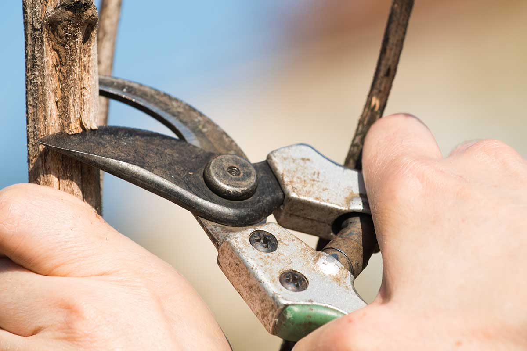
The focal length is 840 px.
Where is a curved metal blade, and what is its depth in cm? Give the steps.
Pixel: (167, 170)
Edge pixels: (45, 137), (275, 208)
Apparent size = √((275 - 45)² + (208 - 137)²) = 241 px
Physical size ≈ 7.3 cm
Distance from the camera = focal length · physical size / apparent size = 840 · 7.3 / 241 = 25.4 cm
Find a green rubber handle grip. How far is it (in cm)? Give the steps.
Pixel: (302, 320)
Edge pixels: (274, 329), (341, 312)
Apparent size = √((341 - 274)² + (329 - 312)²) = 69 px
Physical size ≈ 1.8 cm
Distance from the camera = focal length · physical size / apparent size = 840 · 1.8 / 69 = 21.9 cm
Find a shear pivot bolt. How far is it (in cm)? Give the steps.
Pixel: (231, 177)
Edge pixels: (205, 166), (255, 187)
Apparent size = √((255 - 205)² + (187 - 166)²) = 54 px
Physical size ≈ 1.7 cm
Distance from the camera = focal length · physical size / apparent size = 840 · 1.7 / 54 = 26.4 cm
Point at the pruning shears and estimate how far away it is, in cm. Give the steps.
Pixel: (244, 205)
Edge pixels: (99, 92), (363, 302)
Apparent size = √((363 - 99)² + (302 - 92)²) = 337 px
Physical size ≈ 10.3 cm
Distance from the camera = focal length · physical size / apparent size = 840 · 10.3 / 337 = 25.7 cm
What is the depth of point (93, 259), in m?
0.238
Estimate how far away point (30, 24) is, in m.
0.231
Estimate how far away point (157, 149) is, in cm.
25.9
